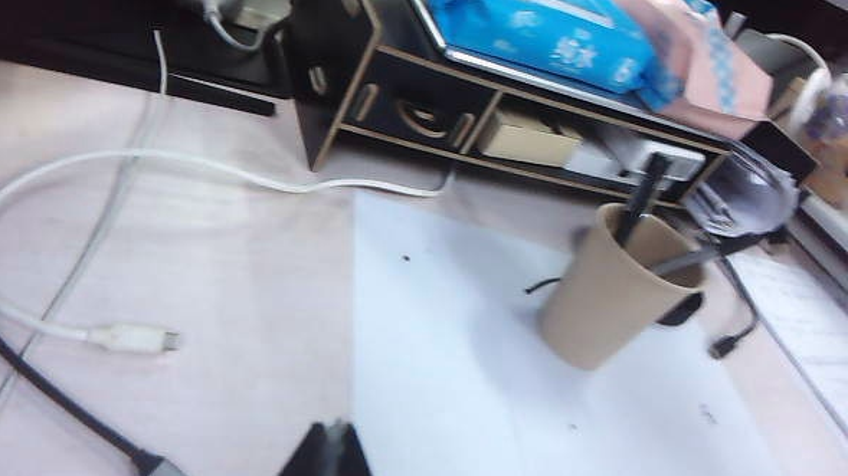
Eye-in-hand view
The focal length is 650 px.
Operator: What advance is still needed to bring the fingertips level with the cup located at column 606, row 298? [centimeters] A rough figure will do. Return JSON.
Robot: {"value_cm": 25}
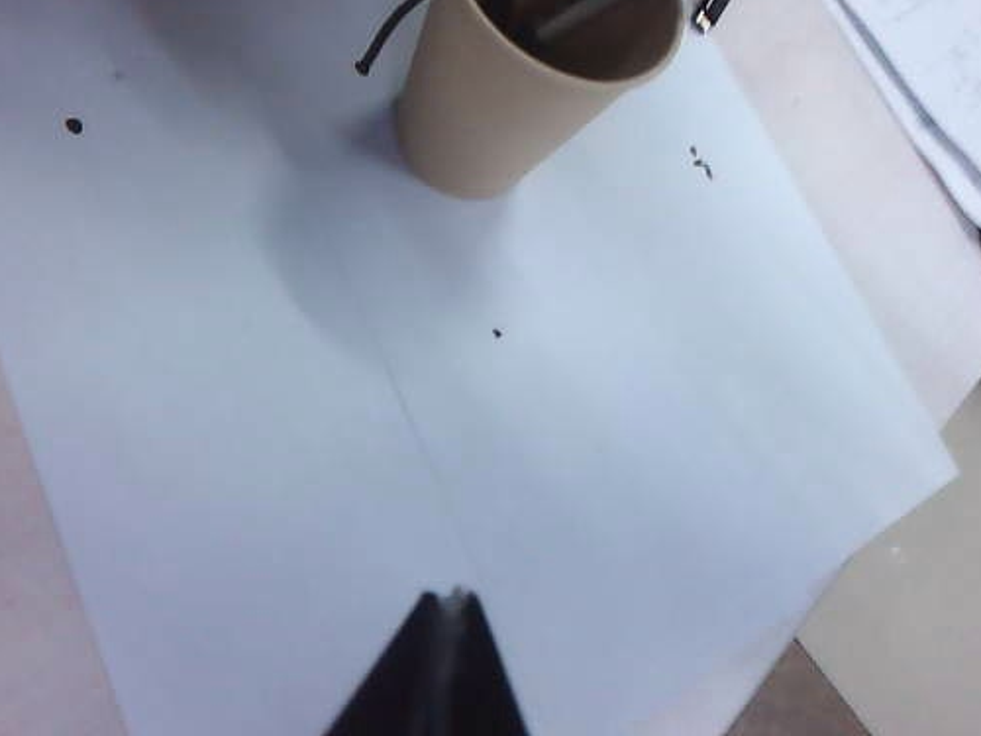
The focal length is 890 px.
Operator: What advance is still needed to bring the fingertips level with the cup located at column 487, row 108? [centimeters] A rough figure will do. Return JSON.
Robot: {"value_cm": 19}
